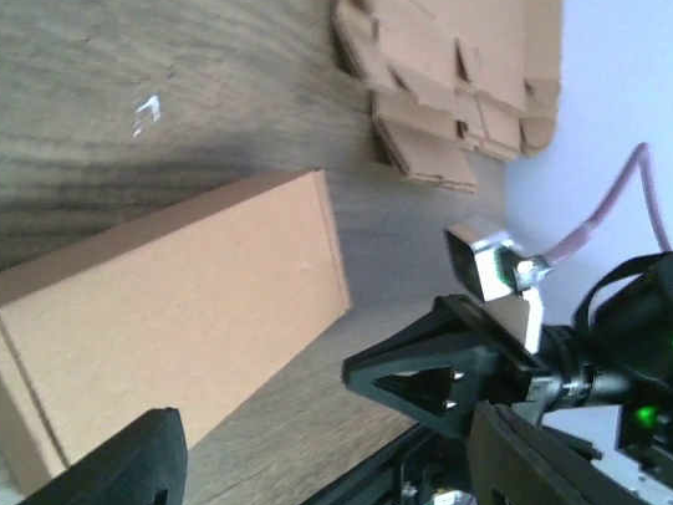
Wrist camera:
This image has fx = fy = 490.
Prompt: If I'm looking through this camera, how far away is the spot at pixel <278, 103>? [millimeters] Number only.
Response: 324

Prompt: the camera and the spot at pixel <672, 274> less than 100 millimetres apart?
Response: No.

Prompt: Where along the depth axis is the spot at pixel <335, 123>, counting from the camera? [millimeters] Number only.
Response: 379

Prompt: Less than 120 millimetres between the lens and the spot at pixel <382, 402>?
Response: No.

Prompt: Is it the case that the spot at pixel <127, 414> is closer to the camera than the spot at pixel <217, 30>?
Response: Yes.

